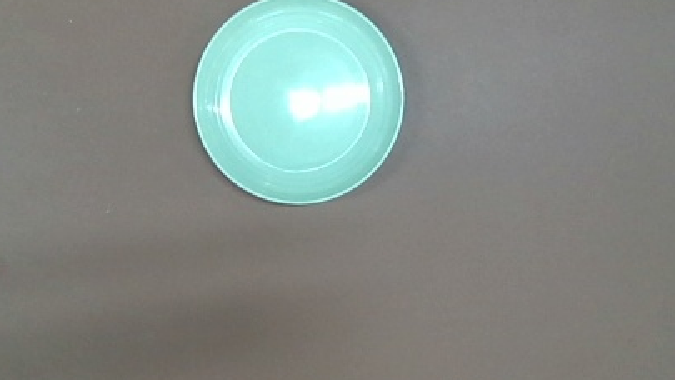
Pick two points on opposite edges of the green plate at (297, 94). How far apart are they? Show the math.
Physical size ~ 19.7 cm
Edges: (194, 99), (402, 99)
Size in the image = 402 - 194 = 208 px
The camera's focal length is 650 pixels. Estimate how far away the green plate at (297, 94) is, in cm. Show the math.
Distance from the camera = focal length * physical size / size in the image = 650 * 19.7 / 208 = 61.6 cm
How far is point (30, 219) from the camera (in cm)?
64.1
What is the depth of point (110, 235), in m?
0.639
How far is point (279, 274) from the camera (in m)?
0.635
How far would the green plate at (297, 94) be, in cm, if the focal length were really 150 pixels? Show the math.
Distance from the camera = focal length * physical size / size in the image = 150 * 19.7 / 208 = 14.2 cm
